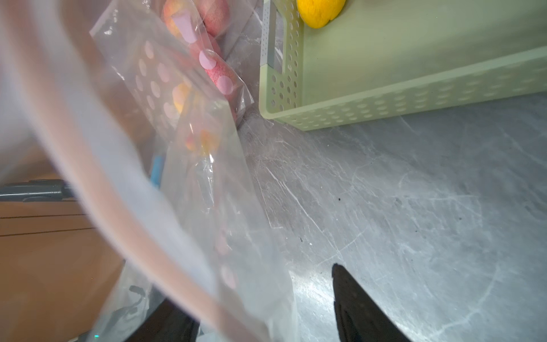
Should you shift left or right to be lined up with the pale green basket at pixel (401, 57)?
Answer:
right
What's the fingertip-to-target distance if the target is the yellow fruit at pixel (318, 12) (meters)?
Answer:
0.283 metres
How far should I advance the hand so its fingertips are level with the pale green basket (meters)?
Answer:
0.178 metres
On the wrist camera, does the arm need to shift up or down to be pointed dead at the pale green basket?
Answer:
up
